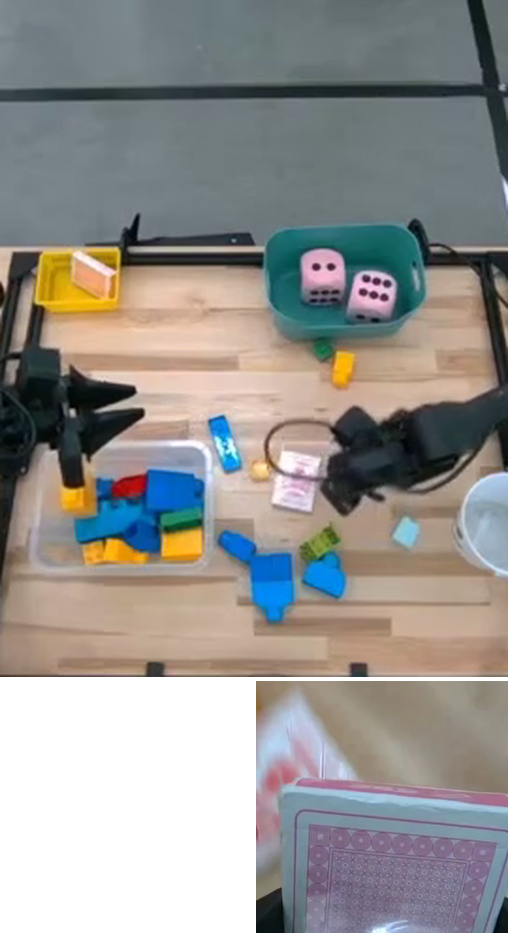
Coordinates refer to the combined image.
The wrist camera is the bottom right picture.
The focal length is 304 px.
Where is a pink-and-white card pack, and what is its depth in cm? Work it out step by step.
Position in the image: (403, 913)
Opposite edges: (282, 897), (503, 897)
Size in the image = 503 - 282 = 221 px
Actual size: about 6.3 cm
Depth = focal length * actual size / size in the image = 304 * 6.3 / 221 = 8.7 cm
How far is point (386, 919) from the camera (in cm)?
9.0
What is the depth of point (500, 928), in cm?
8.8
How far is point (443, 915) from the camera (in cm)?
8.8
